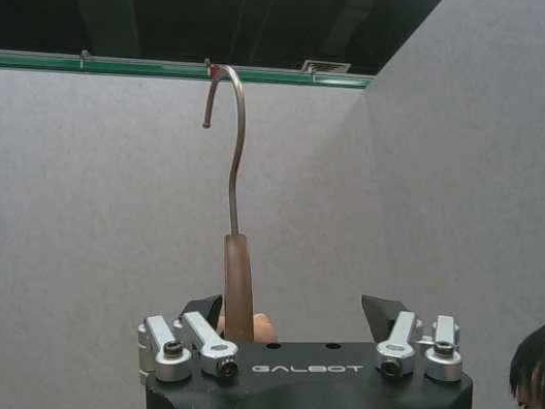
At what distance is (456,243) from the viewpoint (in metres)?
1.321

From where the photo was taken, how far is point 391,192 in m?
1.693

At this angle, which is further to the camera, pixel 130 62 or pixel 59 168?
pixel 130 62

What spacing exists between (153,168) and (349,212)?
824 mm

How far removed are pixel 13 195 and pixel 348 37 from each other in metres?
3.573

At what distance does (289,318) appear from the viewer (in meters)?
1.550

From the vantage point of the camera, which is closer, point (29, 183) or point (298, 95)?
point (29, 183)

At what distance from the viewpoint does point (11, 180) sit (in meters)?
1.431

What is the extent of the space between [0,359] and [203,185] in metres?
0.895

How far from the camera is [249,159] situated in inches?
63.39

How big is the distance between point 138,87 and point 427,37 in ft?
3.653

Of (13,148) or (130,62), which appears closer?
(13,148)

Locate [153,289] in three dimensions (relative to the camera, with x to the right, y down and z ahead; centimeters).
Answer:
(-43.0, 30.8, 145.4)

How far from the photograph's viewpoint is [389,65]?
1.636m

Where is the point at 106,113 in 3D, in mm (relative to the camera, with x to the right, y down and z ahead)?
(-645, -356, 1580)

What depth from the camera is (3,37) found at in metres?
4.160

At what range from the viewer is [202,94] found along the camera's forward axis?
5.040 ft

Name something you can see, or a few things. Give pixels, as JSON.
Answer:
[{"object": "wooden hanger", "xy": [238, 285]}]
